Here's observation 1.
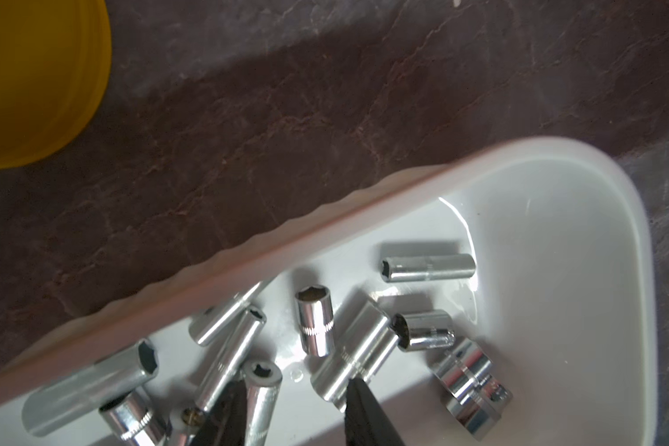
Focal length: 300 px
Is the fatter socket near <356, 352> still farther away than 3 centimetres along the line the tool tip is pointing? yes
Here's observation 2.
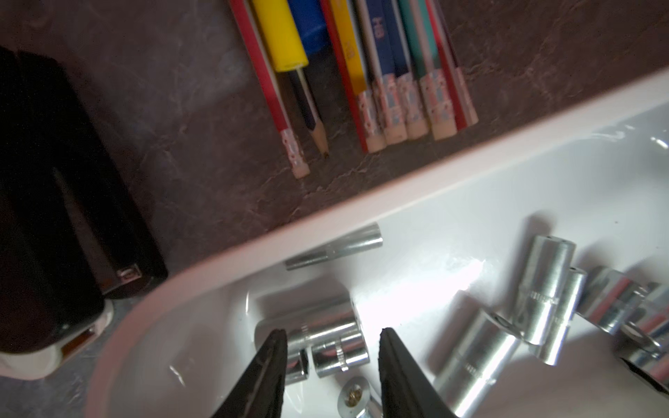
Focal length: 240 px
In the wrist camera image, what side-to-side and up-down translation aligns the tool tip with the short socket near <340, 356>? right by 0.4 centimetres / down by 1.9 centimetres
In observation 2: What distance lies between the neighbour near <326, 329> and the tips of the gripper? 1.2 centimetres
